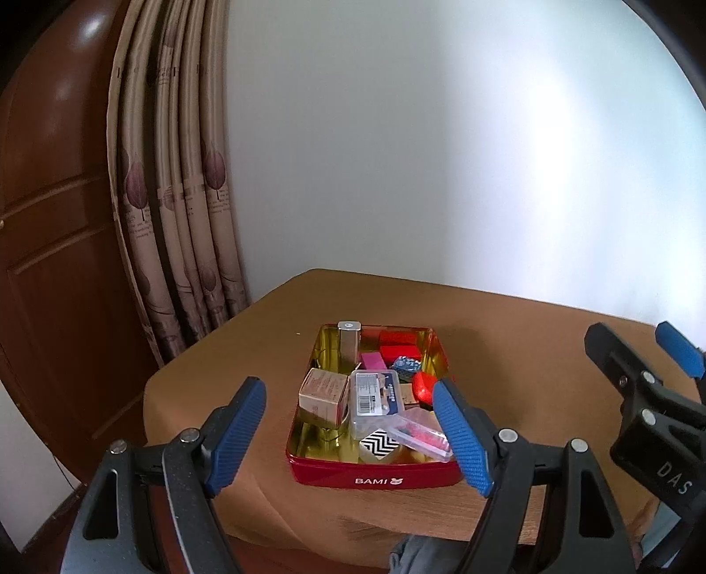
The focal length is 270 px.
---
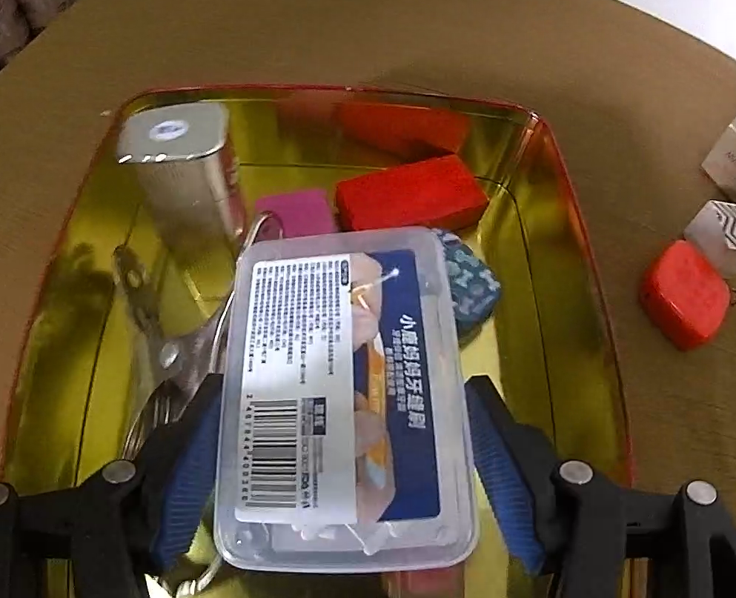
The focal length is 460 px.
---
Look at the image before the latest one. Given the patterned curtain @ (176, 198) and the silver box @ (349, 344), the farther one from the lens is the patterned curtain.
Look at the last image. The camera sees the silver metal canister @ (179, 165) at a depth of 11 centimetres.
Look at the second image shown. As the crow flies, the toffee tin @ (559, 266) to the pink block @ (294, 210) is 11 centimetres.
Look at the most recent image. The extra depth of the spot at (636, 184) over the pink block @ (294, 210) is 5 centimetres.
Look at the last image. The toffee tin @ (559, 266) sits 16 centimetres from the camera.
